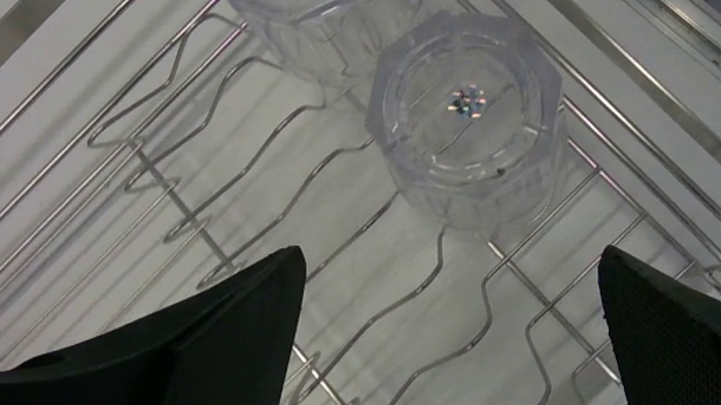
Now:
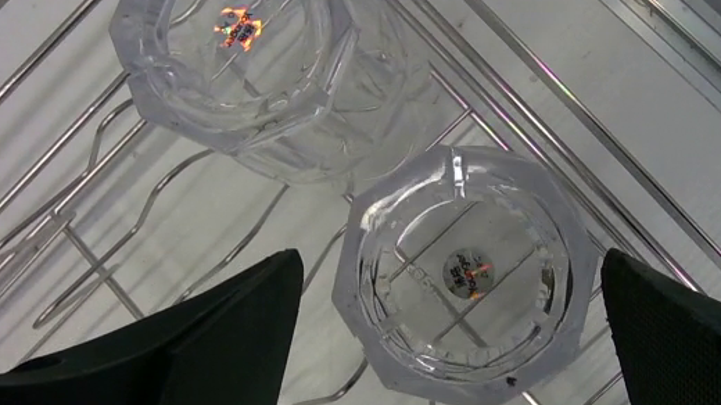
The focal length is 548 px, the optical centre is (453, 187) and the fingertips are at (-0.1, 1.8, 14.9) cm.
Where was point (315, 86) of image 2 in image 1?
out of view
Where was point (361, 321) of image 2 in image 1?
[387, 137]
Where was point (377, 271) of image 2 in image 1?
[398, 101]
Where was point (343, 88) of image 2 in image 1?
out of view
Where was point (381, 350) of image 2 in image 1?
[400, 162]
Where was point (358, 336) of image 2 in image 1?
[383, 150]
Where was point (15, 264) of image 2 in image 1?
[102, 179]
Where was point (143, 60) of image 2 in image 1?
out of view
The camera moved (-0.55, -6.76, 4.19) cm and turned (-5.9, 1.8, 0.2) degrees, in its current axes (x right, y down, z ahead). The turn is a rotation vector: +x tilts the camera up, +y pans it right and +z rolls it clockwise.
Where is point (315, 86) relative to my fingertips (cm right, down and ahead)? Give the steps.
Match in image 1: out of view, so can't triangulate
Estimated depth ≈ 14.2 cm
Right of the camera = (x − centre x) × depth / focal length = (315 − 453) × 14.2 / 548 = -3.6 cm
Down from the camera = (y − centre y) × depth / focal length = (86 − 187) × 14.2 / 548 = -2.6 cm
From the fingertips = (right, down, depth) − fingertips = (-3.6, -2.6, 14.2) − (-0.1, 1.8, 14.9) = (-3.5, -4.4, -0.7) cm
Between the fingers? no
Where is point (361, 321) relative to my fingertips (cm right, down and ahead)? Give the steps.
Match in image 1: (387, 137)
Lens distortion: small
With the camera's turn undone = (387, 137) rotated by (5.9, -1.8, -0.2) degrees = (368, 79)
Parallax in y = 79 − 321 = -242 px
Pixels from centre = 79 − 187 = -108 px
Depth = (focal length × move down − pixels from centre × move ahead) / parallax = (548 × (-6.76) − (-108) × 4.19) / (-242) = (-3704.48 − (-452.52)) / (-242) = -3251.96 / (-242) = 13.4 cm
Right of the camera = (x − centre x) × depth / focal length = (361 − 453) × 13.4 / 548 = -2.2 cm
Down from the camera = (y − centre y) × depth / focal length = (321 − 187) × 13.4 / 548 = 3.3 cm
From the fingertips = (right, down, depth) − fingertips = (-2.2, 3.3, 13.4) − (-0.1, 1.8, 14.9) = (-2.1, 1.5, -1.5) cm
Between the fingers? maybe
